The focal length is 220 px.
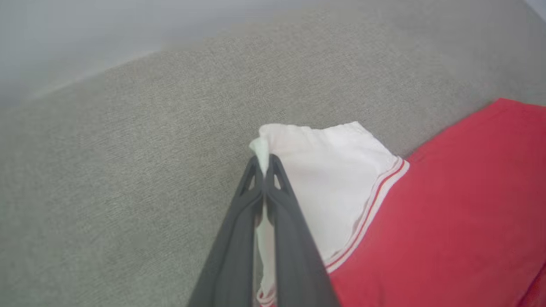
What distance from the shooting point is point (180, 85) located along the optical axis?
22.9 centimetres

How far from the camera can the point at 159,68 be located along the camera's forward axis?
0.237 meters

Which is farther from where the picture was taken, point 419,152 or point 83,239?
point 419,152

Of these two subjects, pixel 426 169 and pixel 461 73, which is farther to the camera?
pixel 461 73

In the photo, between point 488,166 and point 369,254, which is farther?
point 488,166

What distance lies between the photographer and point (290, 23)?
27.4 cm

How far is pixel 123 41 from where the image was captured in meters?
0.366

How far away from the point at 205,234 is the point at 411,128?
240 mm

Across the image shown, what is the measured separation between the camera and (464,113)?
25.5cm

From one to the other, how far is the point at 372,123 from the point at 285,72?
0.367ft

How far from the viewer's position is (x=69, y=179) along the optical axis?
188mm

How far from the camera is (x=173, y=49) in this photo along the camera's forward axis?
0.249 meters

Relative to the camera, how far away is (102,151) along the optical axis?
0.652 feet

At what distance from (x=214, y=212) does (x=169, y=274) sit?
0.194ft

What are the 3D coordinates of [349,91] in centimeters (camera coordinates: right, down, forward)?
(8.8, -7.2, 24.3)

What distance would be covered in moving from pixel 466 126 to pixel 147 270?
36.2 cm

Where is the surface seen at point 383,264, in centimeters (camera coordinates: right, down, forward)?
(10.0, 10.1, 19.5)

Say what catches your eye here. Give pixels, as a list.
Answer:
- white sleeve (326, 179)
